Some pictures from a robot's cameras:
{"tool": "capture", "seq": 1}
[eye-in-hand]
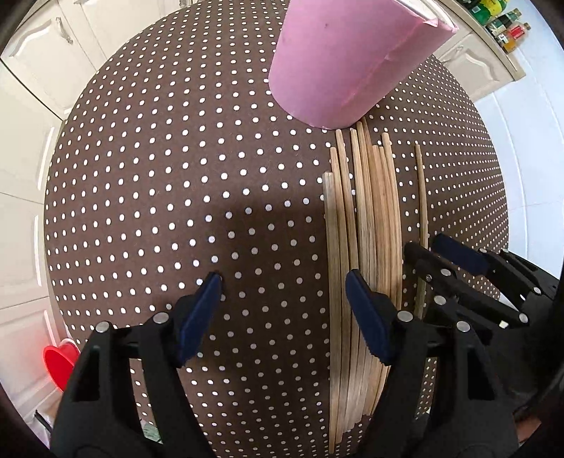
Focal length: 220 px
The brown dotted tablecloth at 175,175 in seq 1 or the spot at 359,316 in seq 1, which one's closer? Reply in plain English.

The spot at 359,316 in seq 1.

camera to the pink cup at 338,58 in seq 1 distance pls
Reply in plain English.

2.8 inches, roughly.

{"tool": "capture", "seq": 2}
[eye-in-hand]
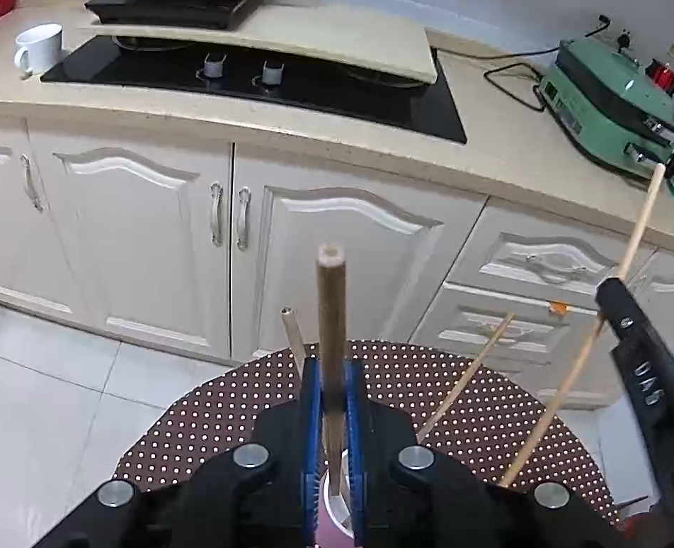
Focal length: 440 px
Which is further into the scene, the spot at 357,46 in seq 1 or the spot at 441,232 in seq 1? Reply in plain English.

The spot at 441,232 in seq 1, by depth.

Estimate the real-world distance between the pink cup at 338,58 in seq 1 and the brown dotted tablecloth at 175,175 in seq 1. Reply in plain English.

Roughly 4.0 inches in a straight line.

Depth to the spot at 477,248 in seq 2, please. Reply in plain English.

Roughly 29.1 inches.

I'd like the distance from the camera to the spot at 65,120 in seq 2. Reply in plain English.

22.7 inches or so.

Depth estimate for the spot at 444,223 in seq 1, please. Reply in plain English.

Roughly 5.7 inches.

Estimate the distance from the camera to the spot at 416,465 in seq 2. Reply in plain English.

Looks like 2.9 inches.

